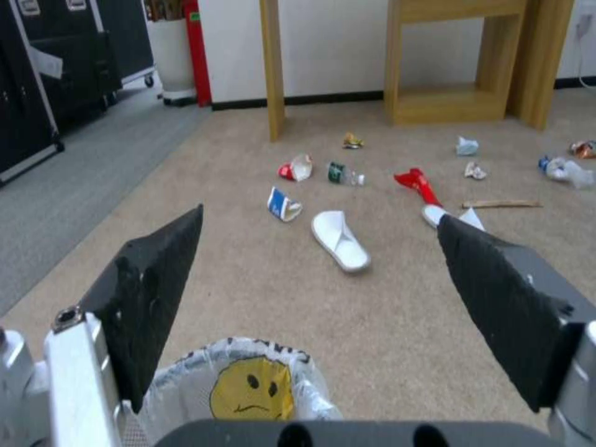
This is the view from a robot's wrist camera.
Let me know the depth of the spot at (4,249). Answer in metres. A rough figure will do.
1.0 m
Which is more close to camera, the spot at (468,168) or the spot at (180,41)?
the spot at (468,168)
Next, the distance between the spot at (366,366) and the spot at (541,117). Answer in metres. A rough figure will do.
1.4 m
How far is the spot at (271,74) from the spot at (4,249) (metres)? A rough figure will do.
1.2 m
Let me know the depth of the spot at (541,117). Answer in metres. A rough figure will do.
1.4 m
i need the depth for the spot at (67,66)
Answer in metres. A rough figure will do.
2.0 m
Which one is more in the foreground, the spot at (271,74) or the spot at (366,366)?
the spot at (366,366)
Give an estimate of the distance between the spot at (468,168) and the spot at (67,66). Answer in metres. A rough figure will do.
2.4 m
